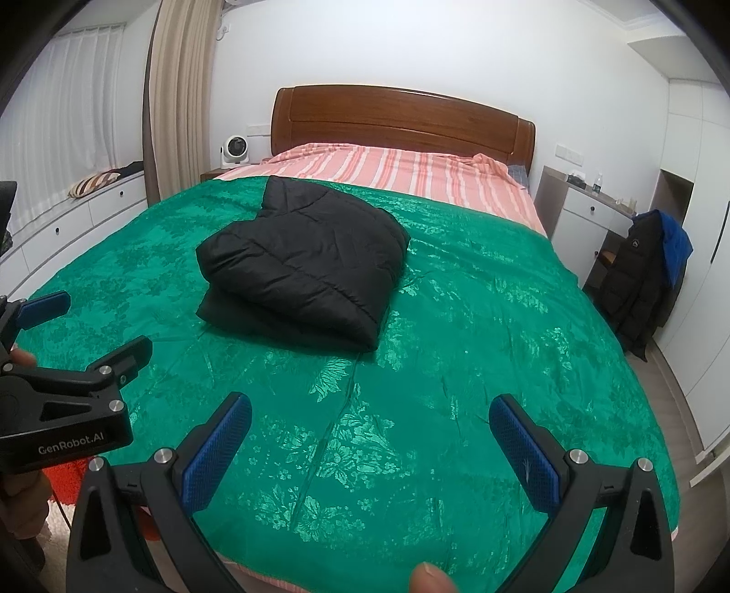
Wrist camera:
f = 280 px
Tell me the distance from the viewpoint to the surface at (383, 293).
A: 0.19 metres
B: 0.39 metres
Answer: B
Next, the distance between the surface at (259, 143) and the surface at (357, 109).
A: 0.38 metres
B: 0.82 metres
Answer: B
is the surface at (357, 109) more distant from the lens than the surface at (259, 143)
A: Yes
B: No
Answer: B
